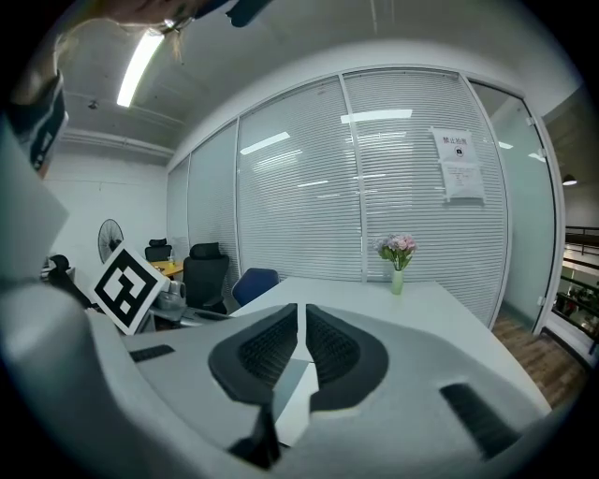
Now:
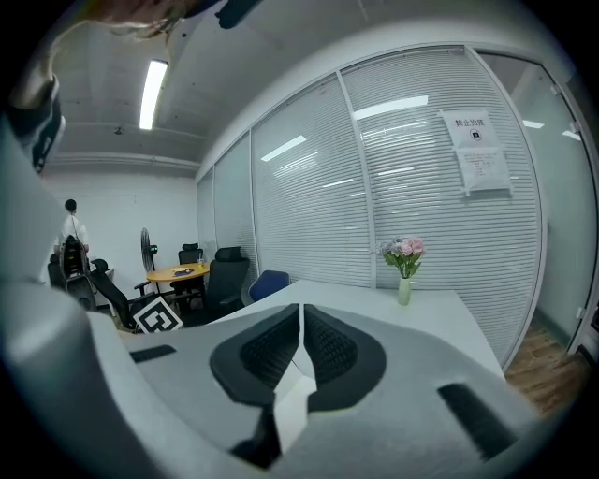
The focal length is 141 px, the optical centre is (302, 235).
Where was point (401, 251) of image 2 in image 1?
[398, 245]
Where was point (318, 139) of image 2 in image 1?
[314, 137]
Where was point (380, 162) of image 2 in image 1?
[374, 165]
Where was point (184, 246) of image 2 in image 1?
[151, 242]
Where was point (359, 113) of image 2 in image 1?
[357, 118]
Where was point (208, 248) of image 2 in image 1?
[177, 244]
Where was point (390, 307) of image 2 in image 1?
[386, 297]
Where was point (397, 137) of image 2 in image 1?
[391, 145]
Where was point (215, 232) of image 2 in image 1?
[188, 227]
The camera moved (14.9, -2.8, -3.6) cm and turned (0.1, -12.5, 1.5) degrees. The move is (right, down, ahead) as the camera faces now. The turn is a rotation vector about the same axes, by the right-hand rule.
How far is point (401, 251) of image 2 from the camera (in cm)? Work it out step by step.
In image 1: (398, 245)
Lens distortion: too large to triangulate
Depth ≈ 50.5 cm
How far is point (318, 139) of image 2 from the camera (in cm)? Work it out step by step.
In image 1: (314, 137)
Lens distortion: too large to triangulate
Depth ≈ 92.6 cm
